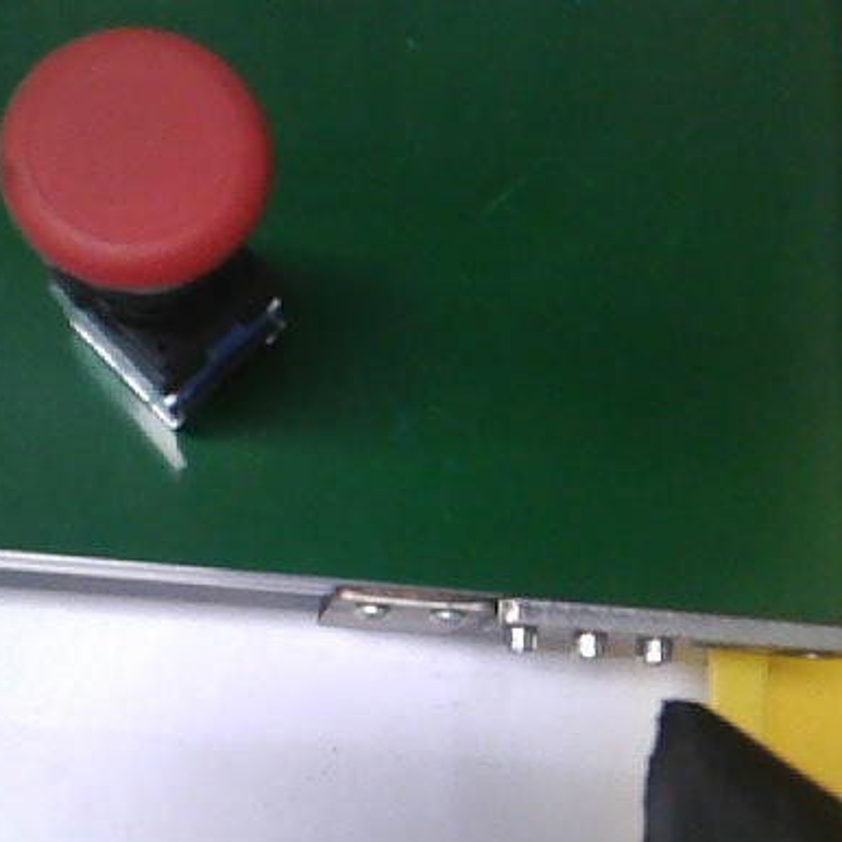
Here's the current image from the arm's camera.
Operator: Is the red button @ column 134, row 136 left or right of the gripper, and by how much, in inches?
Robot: Taken left-right from the claw, the red button @ column 134, row 136 is located 1.0 inches left.
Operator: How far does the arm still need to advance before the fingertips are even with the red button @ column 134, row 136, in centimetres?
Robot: Counting only the direction the gripper points, the red button @ column 134, row 136 is ahead of the jaw tips by 5.9 centimetres.
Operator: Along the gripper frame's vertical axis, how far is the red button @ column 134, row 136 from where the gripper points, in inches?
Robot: The up/down move of the end effector in its own frame that lines it up with the red button @ column 134, row 136 is 2.6 inches up.
